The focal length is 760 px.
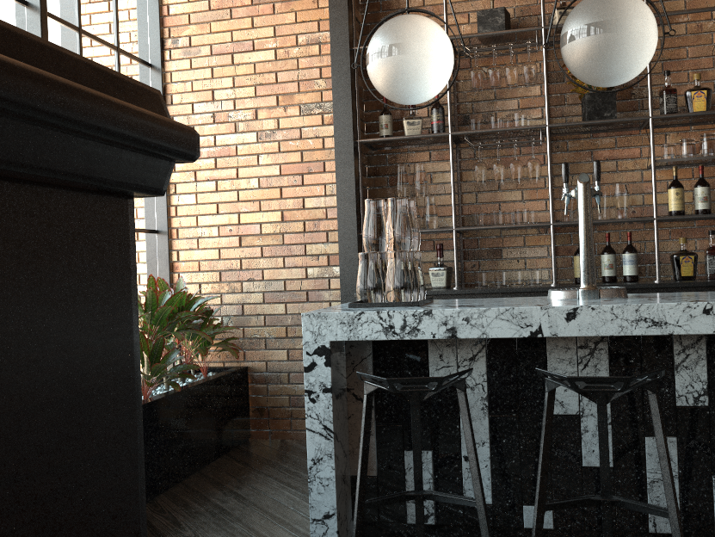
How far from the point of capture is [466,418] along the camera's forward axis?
2.42 m

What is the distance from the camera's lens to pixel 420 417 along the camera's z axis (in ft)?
8.40

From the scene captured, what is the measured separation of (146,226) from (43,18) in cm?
146

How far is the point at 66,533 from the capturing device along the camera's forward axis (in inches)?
13.4

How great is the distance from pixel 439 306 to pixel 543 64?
2.28 m

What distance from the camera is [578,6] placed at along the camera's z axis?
107 inches

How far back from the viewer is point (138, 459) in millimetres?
404

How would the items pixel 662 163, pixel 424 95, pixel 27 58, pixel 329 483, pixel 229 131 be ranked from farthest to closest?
pixel 229 131, pixel 662 163, pixel 424 95, pixel 329 483, pixel 27 58

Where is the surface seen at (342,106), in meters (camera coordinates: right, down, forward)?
(-0.09, -0.99, 4.64)

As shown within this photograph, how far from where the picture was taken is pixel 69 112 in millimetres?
306

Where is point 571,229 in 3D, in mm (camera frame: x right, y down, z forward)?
(1329, -243, 4733)

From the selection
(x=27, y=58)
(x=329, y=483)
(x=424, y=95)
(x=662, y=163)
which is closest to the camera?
(x=27, y=58)

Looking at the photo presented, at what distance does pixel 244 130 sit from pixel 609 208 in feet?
7.45

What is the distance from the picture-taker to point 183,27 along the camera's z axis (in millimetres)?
4897

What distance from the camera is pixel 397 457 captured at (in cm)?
283

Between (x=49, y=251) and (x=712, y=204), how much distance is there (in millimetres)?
4787

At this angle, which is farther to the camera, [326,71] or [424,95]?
[326,71]

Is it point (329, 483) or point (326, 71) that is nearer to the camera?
point (329, 483)

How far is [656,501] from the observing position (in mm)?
2624

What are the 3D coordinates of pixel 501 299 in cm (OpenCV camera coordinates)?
(57, 13, 305)

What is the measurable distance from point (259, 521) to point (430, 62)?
6.53ft

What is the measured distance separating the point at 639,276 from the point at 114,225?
4655 millimetres

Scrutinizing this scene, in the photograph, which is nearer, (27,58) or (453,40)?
(27,58)
